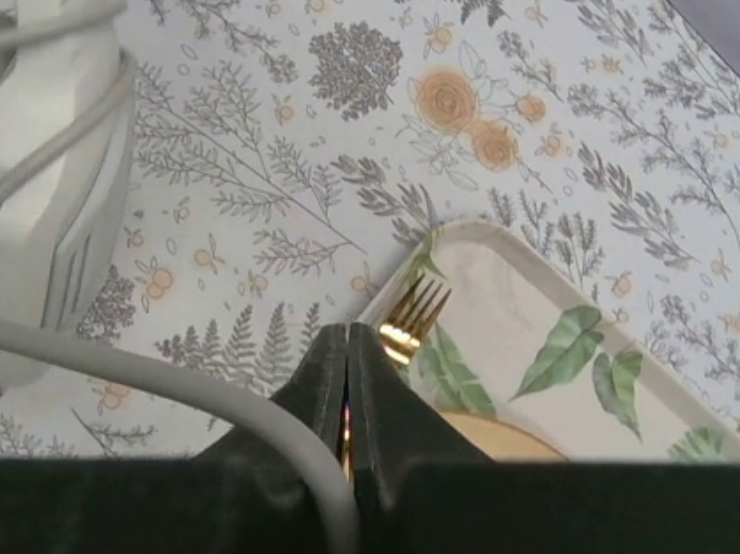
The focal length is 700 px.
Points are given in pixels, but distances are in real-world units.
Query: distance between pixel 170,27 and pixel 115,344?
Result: 18.0 centimeters.
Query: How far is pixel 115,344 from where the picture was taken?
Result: 36.1 centimeters.
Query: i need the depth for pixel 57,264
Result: 18.8 centimeters.
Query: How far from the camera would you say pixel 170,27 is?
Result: 38.7 centimeters.
